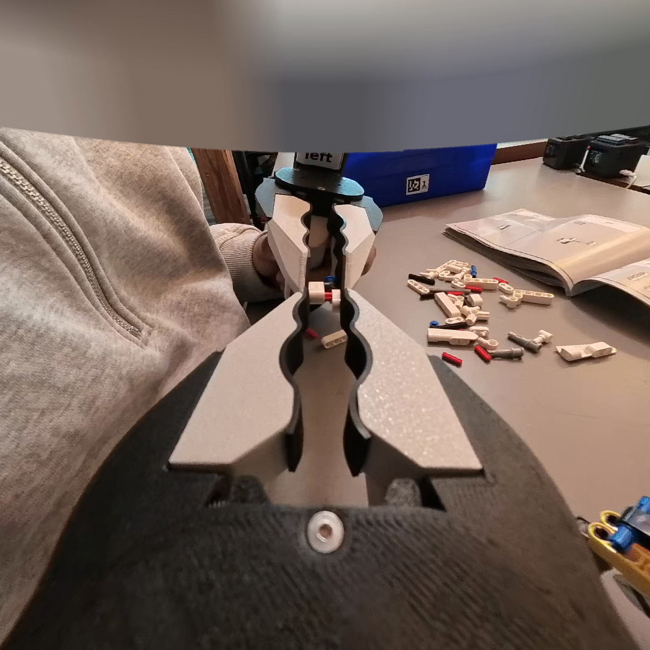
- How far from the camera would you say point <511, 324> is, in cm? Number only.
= 26.7
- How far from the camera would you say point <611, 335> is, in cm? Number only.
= 24.1
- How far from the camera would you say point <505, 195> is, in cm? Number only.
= 52.1
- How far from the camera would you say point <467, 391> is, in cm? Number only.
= 8.1
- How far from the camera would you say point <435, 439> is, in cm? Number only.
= 6.9
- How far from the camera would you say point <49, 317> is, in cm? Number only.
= 13.2
